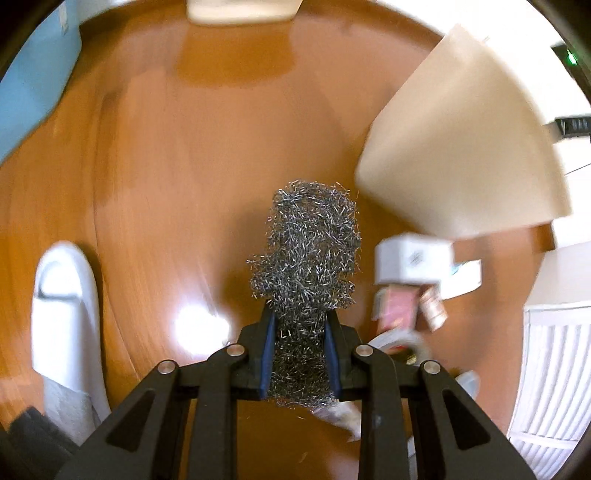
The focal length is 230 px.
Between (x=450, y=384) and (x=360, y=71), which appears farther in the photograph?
(x=360, y=71)

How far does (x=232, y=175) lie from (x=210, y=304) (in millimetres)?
164

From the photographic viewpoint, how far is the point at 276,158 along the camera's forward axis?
299mm

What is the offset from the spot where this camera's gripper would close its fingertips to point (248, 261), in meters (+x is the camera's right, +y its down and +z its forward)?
(-0.052, -0.017, 0.135)

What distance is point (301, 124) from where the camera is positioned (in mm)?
319

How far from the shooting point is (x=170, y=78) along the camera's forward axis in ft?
0.881

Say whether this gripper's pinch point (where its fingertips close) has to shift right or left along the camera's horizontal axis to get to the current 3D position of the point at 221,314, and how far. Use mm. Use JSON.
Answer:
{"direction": "left", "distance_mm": 84}

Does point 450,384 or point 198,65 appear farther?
point 198,65

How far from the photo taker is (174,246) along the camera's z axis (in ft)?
0.828

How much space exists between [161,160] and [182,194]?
0.064 meters

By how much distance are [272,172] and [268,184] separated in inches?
0.72

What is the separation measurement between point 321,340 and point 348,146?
1.035 ft

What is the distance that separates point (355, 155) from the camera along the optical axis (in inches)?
13.11

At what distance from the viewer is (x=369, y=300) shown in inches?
11.72

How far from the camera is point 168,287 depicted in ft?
0.797

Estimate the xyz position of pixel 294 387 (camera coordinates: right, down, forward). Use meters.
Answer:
(0.001, 0.077, 0.108)

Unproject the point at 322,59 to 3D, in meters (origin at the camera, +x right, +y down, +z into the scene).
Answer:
(0.061, -0.386, 0.353)

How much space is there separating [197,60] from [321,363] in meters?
0.473

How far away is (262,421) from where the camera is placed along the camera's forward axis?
0.814ft

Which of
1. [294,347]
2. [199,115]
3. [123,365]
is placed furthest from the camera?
[199,115]

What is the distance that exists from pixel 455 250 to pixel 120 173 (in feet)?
1.911

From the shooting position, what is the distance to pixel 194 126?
27.6 centimetres

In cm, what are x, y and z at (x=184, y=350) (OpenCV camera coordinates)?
(-13.2, 12.7, 23.5)

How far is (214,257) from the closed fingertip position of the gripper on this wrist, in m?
0.163

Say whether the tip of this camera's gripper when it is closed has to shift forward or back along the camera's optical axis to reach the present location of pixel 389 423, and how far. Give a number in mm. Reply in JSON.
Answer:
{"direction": "back", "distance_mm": 87}

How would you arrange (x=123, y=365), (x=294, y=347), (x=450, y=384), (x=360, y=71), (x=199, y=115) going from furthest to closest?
(x=360, y=71)
(x=199, y=115)
(x=123, y=365)
(x=294, y=347)
(x=450, y=384)

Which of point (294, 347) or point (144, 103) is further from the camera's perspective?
point (144, 103)
